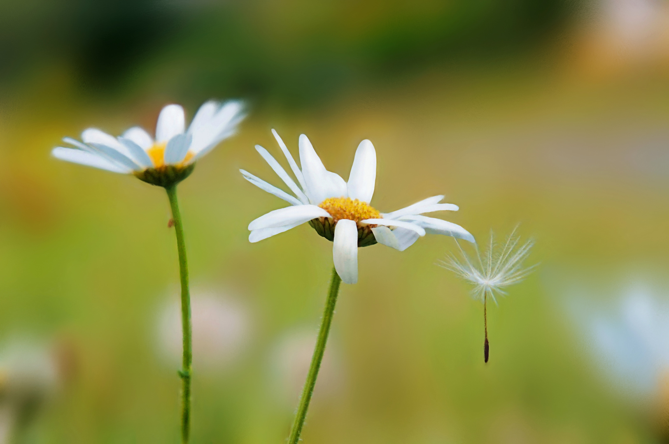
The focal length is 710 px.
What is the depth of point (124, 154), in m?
0.084
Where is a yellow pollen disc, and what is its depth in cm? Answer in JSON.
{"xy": [349, 209], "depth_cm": 8.4}
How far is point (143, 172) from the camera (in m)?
0.086
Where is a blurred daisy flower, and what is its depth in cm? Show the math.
Location: (164, 173)
Endpoints: (161, 112), (188, 440)
Size in the image = √((188 − 161)² + (440 − 112)²) = 329 px
Real size ≈ 4.0 cm
Distance from the camera = focal length × real size / size in the image = 710 × 4.0 / 329 = 8.6 cm
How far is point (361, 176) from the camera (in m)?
0.092
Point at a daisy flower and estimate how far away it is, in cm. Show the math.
Location: (341, 225)
Endpoints: (296, 442), (360, 143)
Size in the image = √((360 − 296)² + (442 − 143)²) = 306 px
Real size ≈ 3.5 cm
Distance from the camera = focal length × real size / size in the image = 710 × 3.5 / 306 = 8.1 cm
